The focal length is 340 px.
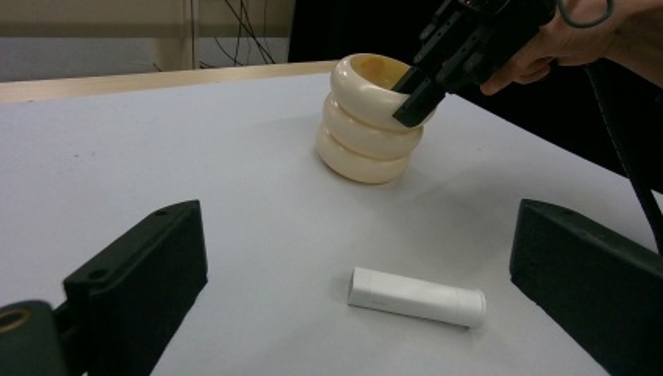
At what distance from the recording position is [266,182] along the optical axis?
319 millimetres

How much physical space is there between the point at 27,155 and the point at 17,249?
0.111m

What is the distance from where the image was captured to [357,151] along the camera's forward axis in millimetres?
319

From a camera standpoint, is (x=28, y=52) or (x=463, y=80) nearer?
(x=463, y=80)

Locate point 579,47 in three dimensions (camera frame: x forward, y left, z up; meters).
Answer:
(0.250, -0.184, 0.104)

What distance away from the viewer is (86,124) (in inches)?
13.12

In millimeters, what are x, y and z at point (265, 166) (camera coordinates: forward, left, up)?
(338, 66, 21)

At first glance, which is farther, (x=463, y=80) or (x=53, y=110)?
(x=53, y=110)

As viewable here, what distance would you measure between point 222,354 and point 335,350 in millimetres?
66

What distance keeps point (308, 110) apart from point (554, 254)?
409mm

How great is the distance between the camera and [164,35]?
1.578 meters

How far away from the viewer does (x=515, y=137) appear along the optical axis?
0.537m

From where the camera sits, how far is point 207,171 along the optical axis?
31.5cm

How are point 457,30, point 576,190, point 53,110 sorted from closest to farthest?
point 457,30
point 53,110
point 576,190

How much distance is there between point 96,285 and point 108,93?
0.467 m

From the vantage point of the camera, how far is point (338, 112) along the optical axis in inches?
12.39

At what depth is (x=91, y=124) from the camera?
1.098 feet
